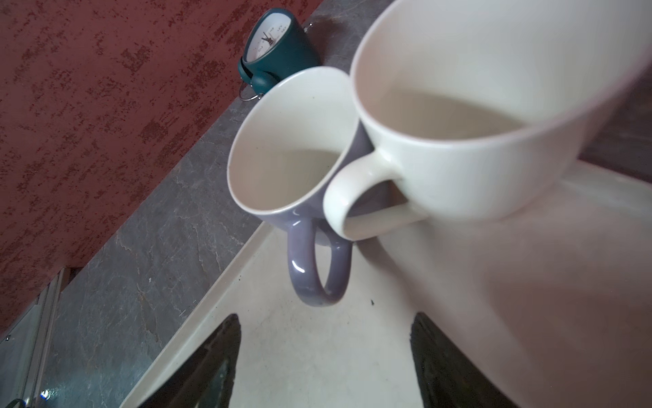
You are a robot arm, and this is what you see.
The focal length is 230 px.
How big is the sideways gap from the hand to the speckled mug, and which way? left: 0.5 inches
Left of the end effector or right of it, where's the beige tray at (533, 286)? right
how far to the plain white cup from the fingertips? 5.1 inches
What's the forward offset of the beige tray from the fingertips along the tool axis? 0.9 inches
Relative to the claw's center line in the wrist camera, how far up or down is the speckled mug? up: 2.1 inches
